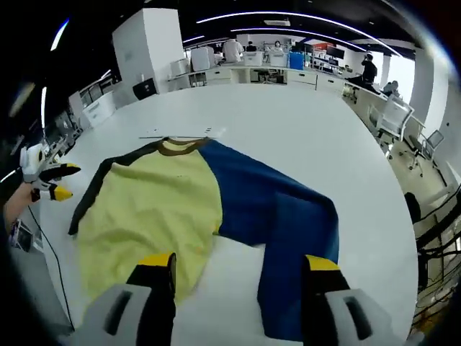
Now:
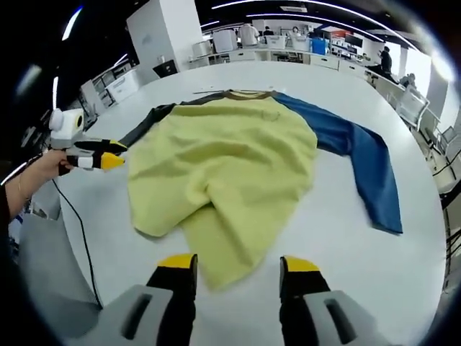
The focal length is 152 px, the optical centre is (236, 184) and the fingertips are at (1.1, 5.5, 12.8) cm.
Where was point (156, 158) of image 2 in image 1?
[95, 228]
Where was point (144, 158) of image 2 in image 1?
[87, 225]
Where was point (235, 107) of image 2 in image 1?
[151, 172]
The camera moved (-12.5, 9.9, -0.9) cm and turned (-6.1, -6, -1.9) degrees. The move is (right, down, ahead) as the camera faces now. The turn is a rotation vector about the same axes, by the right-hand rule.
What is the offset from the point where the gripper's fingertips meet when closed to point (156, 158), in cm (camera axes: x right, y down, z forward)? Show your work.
Match in image 1: (95, 228)
Lens distortion: too large to triangulate
Estimated depth ≈ 23.8 cm
Right of the camera ≈ -14.1 cm
Down from the camera ≈ -4.7 cm
From the fingertips = (right, down, depth) - fingertips = (-14.1, -4.7, 23.8) - (1.1, 5.5, 12.8) = (-15.2, -10.2, 11.0) cm
If I closed now, would that point be between the fingertips? no
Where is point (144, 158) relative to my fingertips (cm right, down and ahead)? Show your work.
Match in image 1: (87, 225)
Lens distortion: too large to triangulate
Estimated depth ≈ 24.8 cm
Right of the camera ≈ -17.6 cm
Down from the camera ≈ -5.1 cm
From the fingertips = (right, down, depth) - fingertips = (-17.6, -5.1, 24.8) - (1.1, 5.5, 12.8) = (-18.7, -10.6, 12.0) cm
If I closed now, would that point be between the fingertips? no
